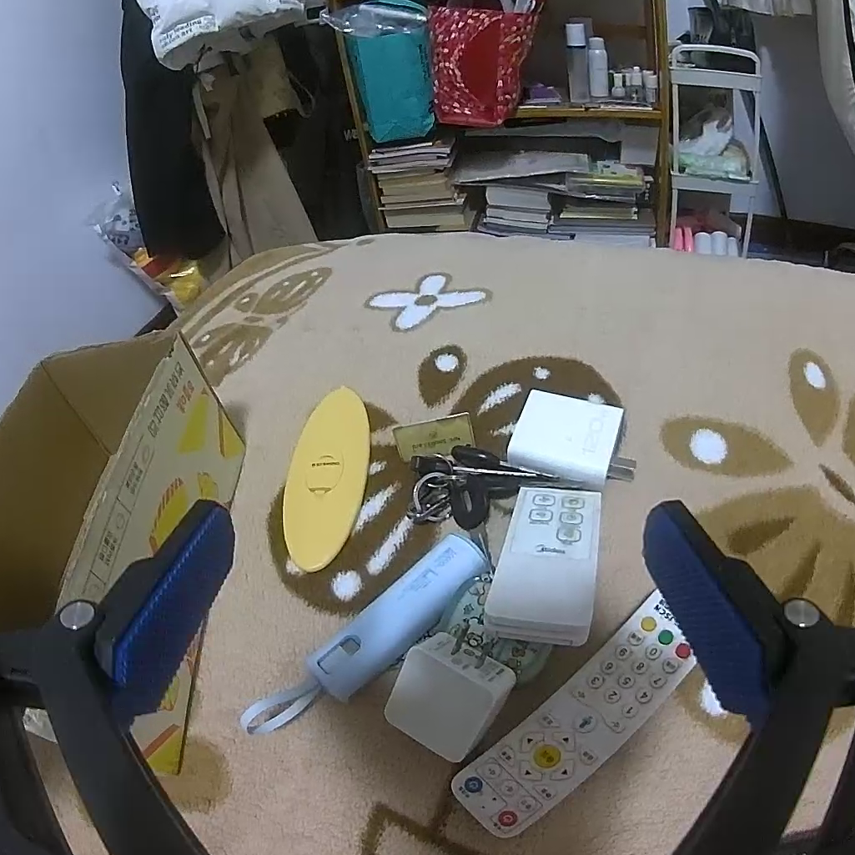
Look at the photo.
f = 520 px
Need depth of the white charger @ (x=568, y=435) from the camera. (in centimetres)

29.9 cm

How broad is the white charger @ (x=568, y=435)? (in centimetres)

6.4 cm

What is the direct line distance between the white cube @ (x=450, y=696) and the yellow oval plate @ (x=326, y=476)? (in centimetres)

16.7 cm

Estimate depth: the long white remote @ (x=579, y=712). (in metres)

0.185 m

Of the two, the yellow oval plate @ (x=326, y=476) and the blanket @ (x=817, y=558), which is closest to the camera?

The blanket

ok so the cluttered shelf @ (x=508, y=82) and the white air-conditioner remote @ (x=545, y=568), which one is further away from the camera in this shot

The cluttered shelf

